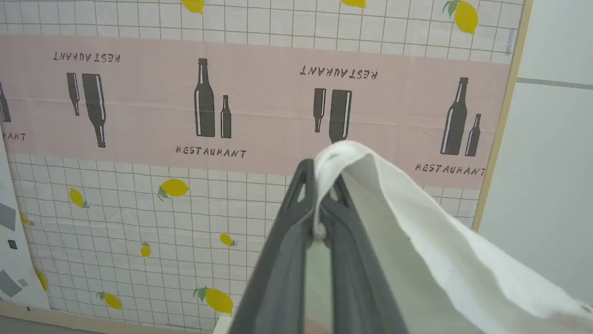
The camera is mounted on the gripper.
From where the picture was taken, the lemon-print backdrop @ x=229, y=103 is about 63.8 centimeters away.
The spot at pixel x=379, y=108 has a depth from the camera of 62.6 centimeters.
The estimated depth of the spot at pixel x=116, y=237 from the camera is 79.1 centimeters.
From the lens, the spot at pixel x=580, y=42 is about 69.0 centimeters away.
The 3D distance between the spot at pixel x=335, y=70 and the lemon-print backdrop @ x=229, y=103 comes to 26.1 centimeters.
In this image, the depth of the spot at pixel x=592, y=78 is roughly 72.4 centimeters.
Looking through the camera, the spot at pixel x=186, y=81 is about 62.5 centimeters away.
